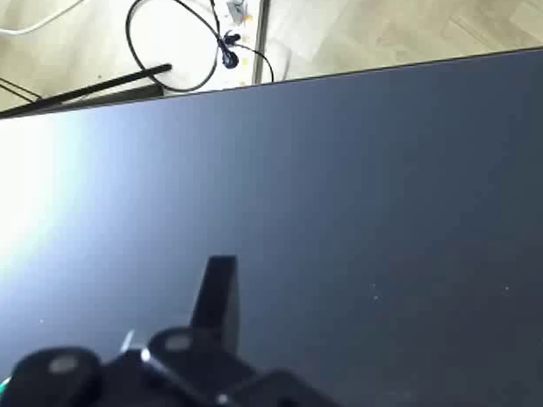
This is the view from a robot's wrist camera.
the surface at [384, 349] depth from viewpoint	629 mm
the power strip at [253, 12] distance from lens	1303 mm
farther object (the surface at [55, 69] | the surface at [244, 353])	The surface at [55, 69]
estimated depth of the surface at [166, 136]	625 mm
